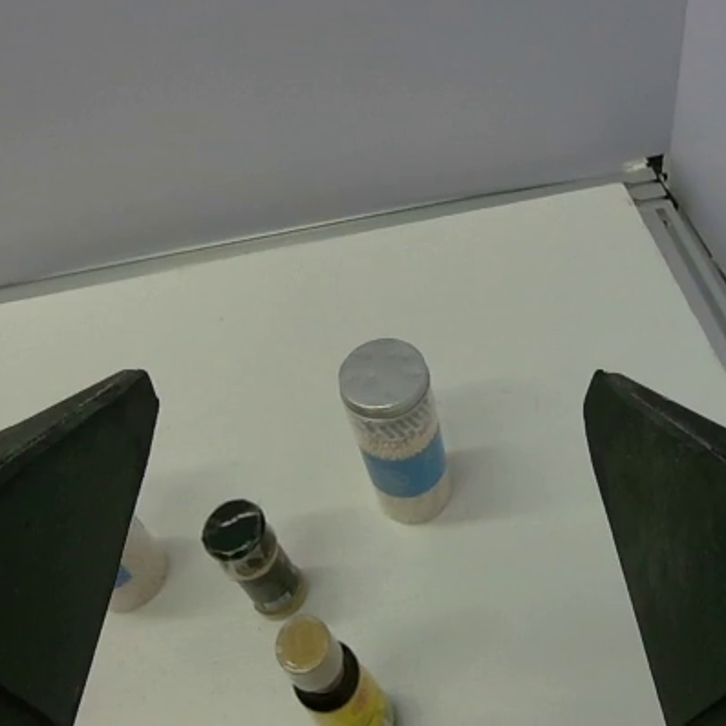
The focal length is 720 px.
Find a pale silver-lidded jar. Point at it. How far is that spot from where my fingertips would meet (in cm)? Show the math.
Where the fingertips would meet: at (365, 385), depth: about 14.9 cm
Pale silver-lidded jar: at (384, 379), depth: about 45.0 cm
Forward = object depth - fingertip depth = 45.0 - 14.9 = 30.1 cm
Right of the fingertips: about 1.2 cm
Down from the fingertips: about 3.8 cm
Total distance = sqrt(forward^2 + right^2 + down^2) = sqrt(30.1^2 + 1.2^2 + 3.8^2) = 30.4 cm
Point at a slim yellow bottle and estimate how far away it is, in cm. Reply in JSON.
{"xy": [337, 688], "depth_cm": 36.0}
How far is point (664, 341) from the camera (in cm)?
61.2
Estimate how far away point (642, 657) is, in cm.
44.6
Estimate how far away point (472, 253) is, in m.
0.733
